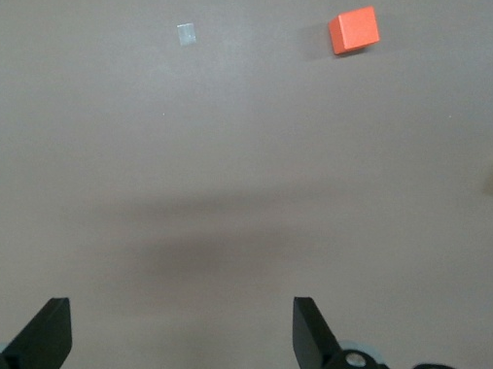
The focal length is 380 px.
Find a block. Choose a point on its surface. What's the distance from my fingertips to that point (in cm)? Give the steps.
Where the fingertips would meet: pixel (182, 305), depth ~ 16.4 cm
Block: pixel (353, 30), depth ~ 52.1 cm
Ahead = object depth - fingertip depth = 52.1 - 16.4 = 35.7 cm
Right of the fingertips ~ 21.5 cm
Down from the fingertips ~ -24.7 cm
Total distance = sqrt(ahead**2 + right**2 + down**2) = sqrt(35.7**2 + 21.5**2 + (-24.7)**2) = 48.4 cm
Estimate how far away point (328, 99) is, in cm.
58.1
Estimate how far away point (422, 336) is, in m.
0.636
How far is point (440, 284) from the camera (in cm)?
62.2
